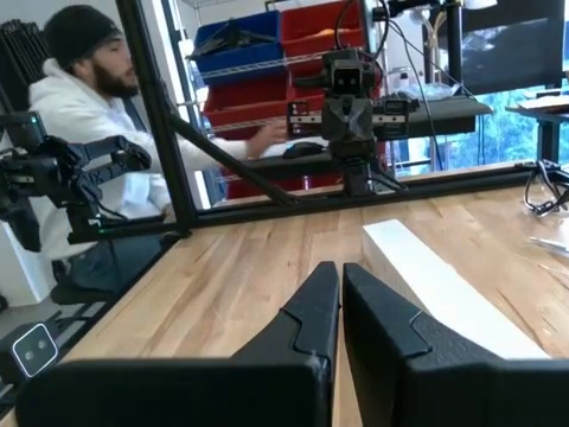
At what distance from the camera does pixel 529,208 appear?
22.5 inches from the camera.
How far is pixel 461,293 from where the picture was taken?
Looks like 12.4 inches.
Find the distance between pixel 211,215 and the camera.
I'd estimate 31.3 inches.
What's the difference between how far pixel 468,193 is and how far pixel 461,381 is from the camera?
by 24.9 inches
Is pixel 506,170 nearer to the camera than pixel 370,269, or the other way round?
Pixel 370,269, I think.
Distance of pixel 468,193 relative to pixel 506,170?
My estimate is 4.3 inches.
